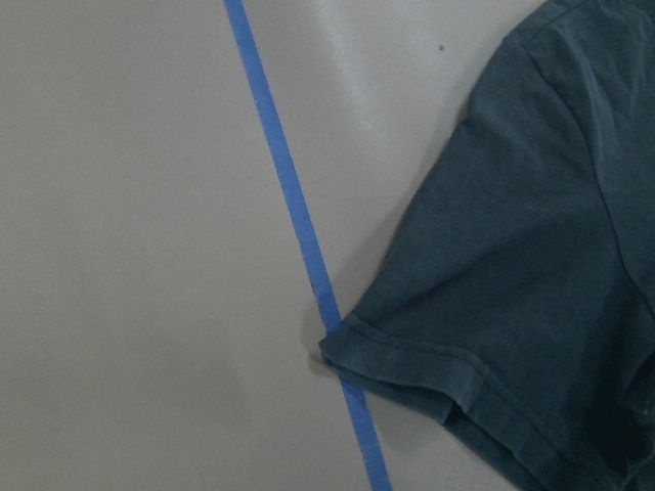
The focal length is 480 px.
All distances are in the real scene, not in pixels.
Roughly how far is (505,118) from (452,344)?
144 mm

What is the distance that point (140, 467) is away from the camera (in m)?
0.205

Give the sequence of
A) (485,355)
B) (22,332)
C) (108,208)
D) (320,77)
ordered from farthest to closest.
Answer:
(320,77) > (485,355) > (108,208) > (22,332)

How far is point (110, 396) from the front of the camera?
20.9 centimetres

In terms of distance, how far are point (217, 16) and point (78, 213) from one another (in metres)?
0.132

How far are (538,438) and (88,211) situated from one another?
0.838ft

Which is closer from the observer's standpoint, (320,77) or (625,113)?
(320,77)

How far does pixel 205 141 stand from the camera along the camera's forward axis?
0.246m

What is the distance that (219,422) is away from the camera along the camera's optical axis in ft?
0.711

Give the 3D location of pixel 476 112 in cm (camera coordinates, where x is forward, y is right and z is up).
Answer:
(28.6, 8.9, 8.2)

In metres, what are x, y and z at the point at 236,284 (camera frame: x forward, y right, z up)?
(0.233, -0.045, -0.018)

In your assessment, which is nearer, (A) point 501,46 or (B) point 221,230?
(B) point 221,230

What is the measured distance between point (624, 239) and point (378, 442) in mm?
194

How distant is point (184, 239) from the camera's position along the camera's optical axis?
0.232 metres

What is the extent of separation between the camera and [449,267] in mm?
257

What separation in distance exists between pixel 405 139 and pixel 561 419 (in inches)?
6.98

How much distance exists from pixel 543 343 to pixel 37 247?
262mm

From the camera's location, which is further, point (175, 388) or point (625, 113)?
point (625, 113)

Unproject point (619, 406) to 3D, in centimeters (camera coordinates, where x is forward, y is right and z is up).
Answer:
(26.4, 16.3, -8.8)

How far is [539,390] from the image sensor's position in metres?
0.258

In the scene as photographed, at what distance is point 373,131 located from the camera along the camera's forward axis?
0.892ft

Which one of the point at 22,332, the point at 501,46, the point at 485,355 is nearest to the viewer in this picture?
the point at 22,332

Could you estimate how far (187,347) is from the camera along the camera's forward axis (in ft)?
0.725
